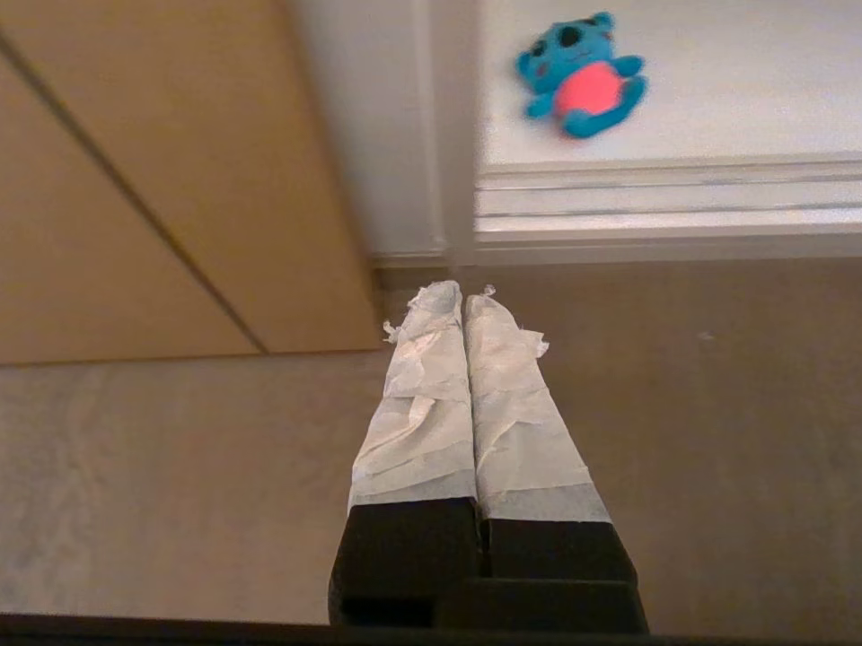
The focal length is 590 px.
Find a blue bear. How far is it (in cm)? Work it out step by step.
Pixel: (585, 83)
Edge pixels: (532, 90), (642, 63)
Apparent span = √((642 - 532)² + (90 - 63)²) = 113 px
Real span ≈ 13.5 cm
Depth = focal length × real span / apparent span = 590 × 13.5 / 113 = 70.5 cm
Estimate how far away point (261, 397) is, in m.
0.732
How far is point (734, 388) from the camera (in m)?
0.686
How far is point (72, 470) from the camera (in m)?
0.724
